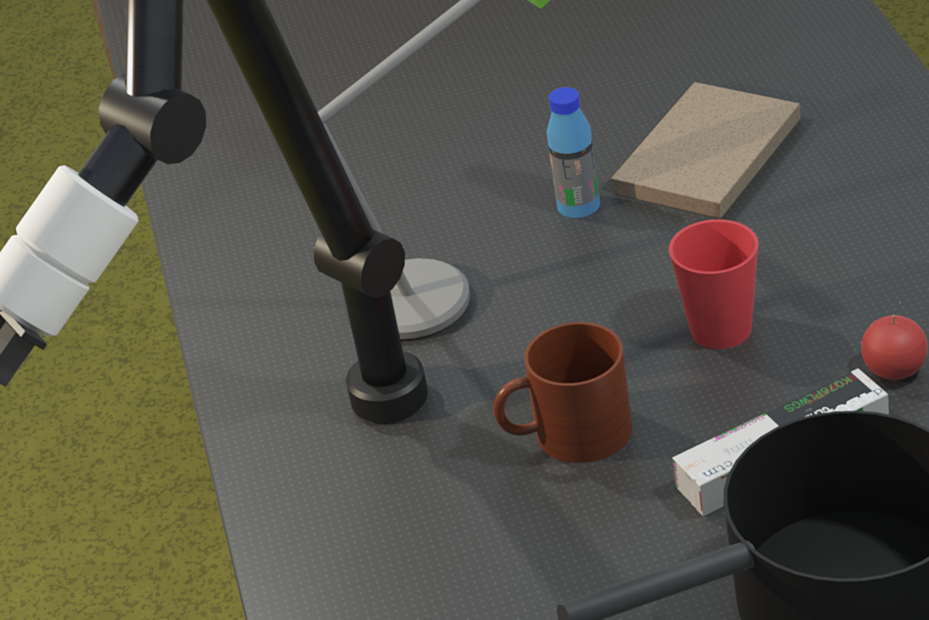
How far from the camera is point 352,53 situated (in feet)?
8.889

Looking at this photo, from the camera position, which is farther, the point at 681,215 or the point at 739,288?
the point at 681,215

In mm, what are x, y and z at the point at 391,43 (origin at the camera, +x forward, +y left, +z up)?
(2715, 86, 316)

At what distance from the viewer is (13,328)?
175.7cm

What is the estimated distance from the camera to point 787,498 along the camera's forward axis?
6.458ft

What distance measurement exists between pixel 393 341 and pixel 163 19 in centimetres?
48.8

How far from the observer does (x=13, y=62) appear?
4276mm

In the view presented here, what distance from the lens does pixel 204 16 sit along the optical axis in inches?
111.31

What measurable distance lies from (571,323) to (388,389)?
0.189 m

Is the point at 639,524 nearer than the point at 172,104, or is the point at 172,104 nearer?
the point at 172,104

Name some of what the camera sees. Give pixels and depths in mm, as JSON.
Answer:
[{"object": "bottle", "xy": [572, 155], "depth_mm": 2341}, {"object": "mug", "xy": [577, 407], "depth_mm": 2052}]

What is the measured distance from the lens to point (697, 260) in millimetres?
2199

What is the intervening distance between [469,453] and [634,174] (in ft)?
1.396

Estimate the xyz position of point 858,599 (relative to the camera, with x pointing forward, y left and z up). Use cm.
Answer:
(178.5, -30.7, -22.5)

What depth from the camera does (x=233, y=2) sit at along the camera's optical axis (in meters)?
1.844

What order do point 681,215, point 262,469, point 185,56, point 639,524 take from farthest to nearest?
point 185,56 → point 681,215 → point 262,469 → point 639,524

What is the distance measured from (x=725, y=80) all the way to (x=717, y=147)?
161mm

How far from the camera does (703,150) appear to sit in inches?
95.14
